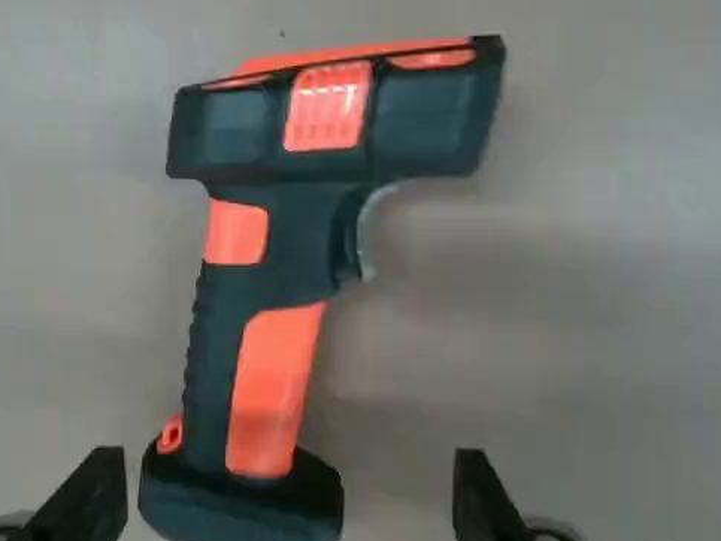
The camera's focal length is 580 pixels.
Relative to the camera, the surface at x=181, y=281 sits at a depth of 8.9 in.
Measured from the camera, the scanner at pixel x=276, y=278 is 6.9 in away.
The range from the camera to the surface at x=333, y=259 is 6.9 in.
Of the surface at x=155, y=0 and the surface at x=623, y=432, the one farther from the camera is the surface at x=623, y=432.
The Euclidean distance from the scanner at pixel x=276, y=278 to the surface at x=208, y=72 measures 3.6 in.
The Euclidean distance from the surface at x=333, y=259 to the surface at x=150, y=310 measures 3.7 in.
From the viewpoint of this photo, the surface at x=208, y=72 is 8.5 in away.
